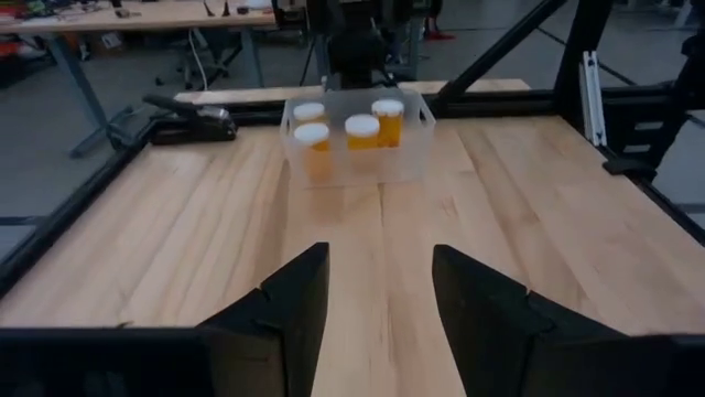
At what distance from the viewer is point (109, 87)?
3227 millimetres

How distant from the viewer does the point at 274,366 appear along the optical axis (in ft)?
0.19

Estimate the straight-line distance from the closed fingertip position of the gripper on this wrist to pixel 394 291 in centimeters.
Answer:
24.4

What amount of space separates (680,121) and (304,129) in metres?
0.67

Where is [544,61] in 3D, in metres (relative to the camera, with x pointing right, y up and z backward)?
(1.575, 1.169, -2.936)

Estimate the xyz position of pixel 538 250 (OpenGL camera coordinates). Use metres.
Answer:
(0.194, -0.052, -0.376)

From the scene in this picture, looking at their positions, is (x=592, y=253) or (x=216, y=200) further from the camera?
(x=216, y=200)

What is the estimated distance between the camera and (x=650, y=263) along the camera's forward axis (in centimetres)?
35.7

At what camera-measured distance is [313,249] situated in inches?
3.99

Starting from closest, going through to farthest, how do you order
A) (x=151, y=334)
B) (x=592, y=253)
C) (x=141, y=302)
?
(x=151, y=334) → (x=141, y=302) → (x=592, y=253)

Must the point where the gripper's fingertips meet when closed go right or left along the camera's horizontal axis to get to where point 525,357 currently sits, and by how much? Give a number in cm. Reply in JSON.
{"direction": "right", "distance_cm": 1.9}

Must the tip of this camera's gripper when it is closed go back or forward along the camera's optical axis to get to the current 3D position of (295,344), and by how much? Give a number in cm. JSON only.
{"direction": "back", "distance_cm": 4.1}

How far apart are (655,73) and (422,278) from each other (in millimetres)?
3535

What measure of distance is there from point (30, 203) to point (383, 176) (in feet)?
7.47

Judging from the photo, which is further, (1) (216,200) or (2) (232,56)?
(2) (232,56)

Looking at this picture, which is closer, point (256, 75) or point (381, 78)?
point (381, 78)

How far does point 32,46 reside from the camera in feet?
12.46

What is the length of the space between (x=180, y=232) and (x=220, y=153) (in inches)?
7.10

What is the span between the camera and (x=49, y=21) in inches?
73.49

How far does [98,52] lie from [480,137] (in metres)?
4.95

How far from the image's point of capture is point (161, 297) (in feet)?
1.13

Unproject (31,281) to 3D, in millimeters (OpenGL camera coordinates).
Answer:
(-336, -83, -367)

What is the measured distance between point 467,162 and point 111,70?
429.4 cm

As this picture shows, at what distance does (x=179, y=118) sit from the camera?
0.62 metres

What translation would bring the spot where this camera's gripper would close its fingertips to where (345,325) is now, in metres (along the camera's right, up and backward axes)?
(-0.019, -0.090, -0.205)

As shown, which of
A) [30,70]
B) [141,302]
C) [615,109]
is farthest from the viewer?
[30,70]

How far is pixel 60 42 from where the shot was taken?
2.12 meters
